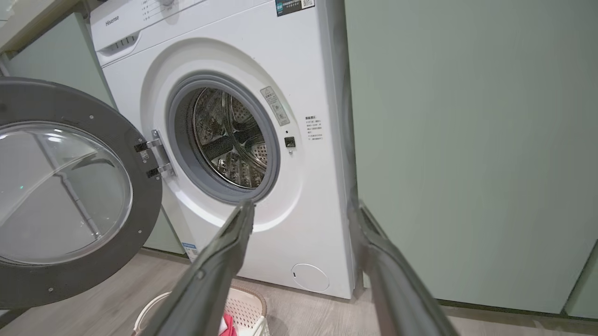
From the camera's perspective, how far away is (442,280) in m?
0.501

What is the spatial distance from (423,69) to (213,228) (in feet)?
2.178

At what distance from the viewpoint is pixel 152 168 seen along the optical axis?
626mm

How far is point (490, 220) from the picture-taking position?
409mm

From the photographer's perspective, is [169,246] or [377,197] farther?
[169,246]

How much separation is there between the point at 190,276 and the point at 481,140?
44.6cm

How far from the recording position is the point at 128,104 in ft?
1.967

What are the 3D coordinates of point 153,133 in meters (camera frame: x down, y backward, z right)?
(-0.098, -0.627, -0.402)

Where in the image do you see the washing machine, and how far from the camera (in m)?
(309, 196), 0.517 m

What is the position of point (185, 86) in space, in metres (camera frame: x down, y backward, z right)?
(-0.194, -0.529, -0.264)

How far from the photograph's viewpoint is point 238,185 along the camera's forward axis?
0.685 m

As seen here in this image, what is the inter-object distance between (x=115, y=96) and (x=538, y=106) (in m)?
0.905

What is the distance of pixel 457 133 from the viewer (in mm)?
367

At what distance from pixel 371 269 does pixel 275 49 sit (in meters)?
0.415

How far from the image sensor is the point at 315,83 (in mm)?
404

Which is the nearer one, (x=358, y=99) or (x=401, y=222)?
(x=358, y=99)

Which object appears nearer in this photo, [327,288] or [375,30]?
[375,30]

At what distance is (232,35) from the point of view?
0.421 m

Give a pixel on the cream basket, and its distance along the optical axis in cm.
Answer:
[243, 307], 58.3 cm
